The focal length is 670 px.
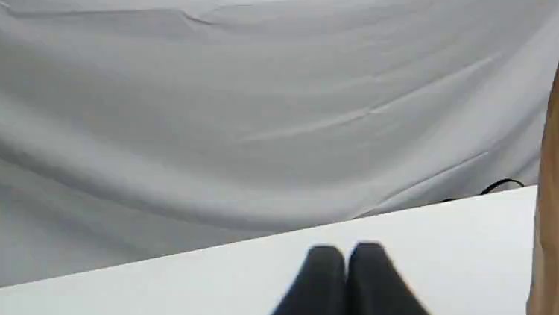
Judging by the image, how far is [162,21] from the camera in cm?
109.4

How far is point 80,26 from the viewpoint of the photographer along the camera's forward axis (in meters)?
1.086

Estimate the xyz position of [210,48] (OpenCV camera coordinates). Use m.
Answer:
(-0.115, -0.182, 1.133)

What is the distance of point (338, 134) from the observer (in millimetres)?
1298

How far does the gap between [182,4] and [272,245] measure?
1.702 feet

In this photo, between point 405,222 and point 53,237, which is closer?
point 405,222

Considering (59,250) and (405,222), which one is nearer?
(405,222)

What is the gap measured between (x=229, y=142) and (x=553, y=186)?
91.2cm

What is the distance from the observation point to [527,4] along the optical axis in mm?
1253

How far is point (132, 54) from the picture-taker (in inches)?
44.10

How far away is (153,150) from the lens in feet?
4.048

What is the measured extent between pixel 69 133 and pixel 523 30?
34.35 inches

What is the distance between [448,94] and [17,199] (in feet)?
2.733

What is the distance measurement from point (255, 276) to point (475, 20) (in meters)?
0.780

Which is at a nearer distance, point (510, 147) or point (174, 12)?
point (174, 12)

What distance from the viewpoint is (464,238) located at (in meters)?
0.691

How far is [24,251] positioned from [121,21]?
0.509m

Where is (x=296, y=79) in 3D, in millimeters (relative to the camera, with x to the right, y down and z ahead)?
(30, -140, 1201)

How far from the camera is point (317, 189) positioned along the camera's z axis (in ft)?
4.466

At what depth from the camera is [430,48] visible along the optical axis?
1236mm

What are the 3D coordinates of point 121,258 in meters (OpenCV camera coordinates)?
(-0.308, 0.197, 1.360)

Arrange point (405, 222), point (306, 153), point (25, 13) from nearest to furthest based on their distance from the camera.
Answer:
point (405, 222) → point (25, 13) → point (306, 153)

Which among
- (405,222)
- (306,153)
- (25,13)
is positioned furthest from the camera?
(306,153)
